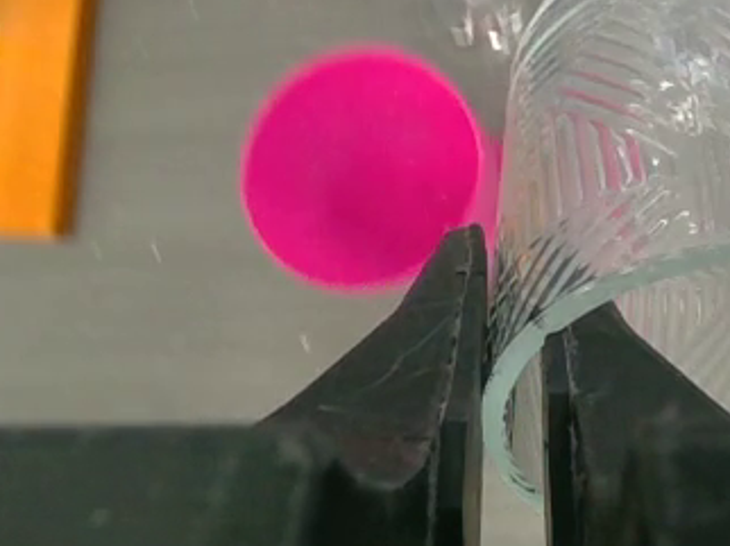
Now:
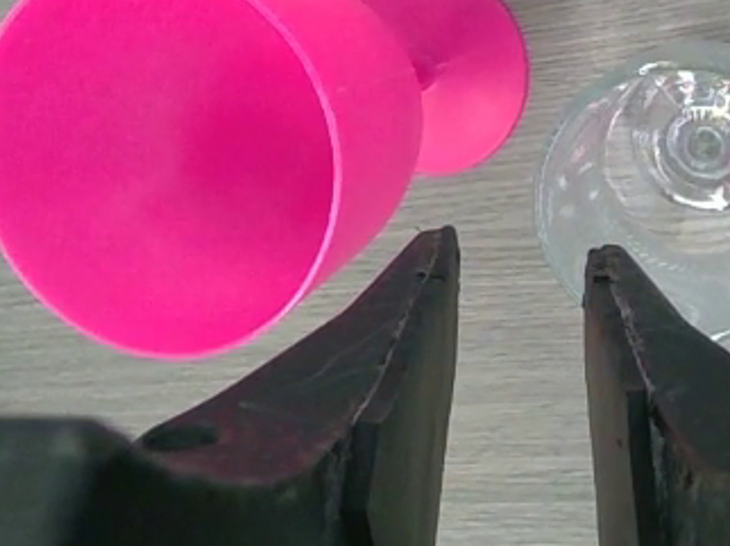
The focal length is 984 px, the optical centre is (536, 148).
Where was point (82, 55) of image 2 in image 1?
[304, 112]
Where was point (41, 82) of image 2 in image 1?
[280, 122]
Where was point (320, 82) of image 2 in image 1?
[467, 132]
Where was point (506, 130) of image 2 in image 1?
hidden
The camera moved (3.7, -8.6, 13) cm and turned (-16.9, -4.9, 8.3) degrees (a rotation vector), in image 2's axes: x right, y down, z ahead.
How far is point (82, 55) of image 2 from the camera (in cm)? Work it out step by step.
Match in image 1: (304, 112)
Lens distortion: small
With the camera's turn undone = (304, 112) rotated by (16.9, 4.9, -8.3) degrees = (358, -157)
Shift in x = 358 - 82 = 276 px
Pixels from centre = 358 - 536 = -178 px
Depth = (focal length * move right - pixels from centre * move ahead) / shift = (984 * 3.7 - (-178) * 13) / 276 = (3640.8 - (-2314)) / 276 = 5954.8 / 276 = 21.6 cm
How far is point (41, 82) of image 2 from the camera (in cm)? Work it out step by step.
Match in image 1: (280, 122)
Lens distortion: small
With the camera's turn undone = (280, 122) rotated by (16.9, 4.9, -8.3) degrees = (336, -142)
Shift in x = 336 - 41 = 295 px
Pixels from centre = 336 - 536 = -200 px
Depth = (focal length * move right - pixels from centre * move ahead) / shift = (984 * 3.7 - (-200) * 13) / 295 = (3640.8 - (-2600)) / 295 = 6240.8 / 295 = 21.2 cm
